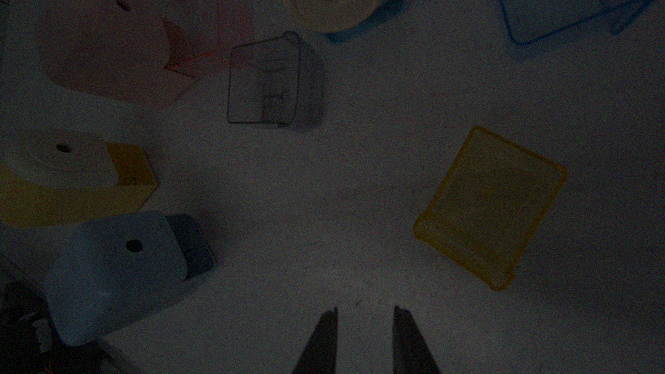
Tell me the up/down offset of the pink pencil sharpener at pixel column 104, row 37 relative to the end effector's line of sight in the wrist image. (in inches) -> Up 3.4 in
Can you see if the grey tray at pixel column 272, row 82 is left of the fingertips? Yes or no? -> Yes
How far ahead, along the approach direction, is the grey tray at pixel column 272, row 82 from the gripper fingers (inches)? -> 5.8 in
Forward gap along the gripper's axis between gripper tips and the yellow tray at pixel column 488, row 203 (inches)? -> 2.6 in
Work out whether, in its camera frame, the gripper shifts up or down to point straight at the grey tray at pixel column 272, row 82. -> Up
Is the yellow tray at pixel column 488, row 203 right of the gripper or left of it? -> Right
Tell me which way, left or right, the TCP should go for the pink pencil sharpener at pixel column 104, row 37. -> Left
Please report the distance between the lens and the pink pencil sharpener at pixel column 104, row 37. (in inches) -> 6.5 in
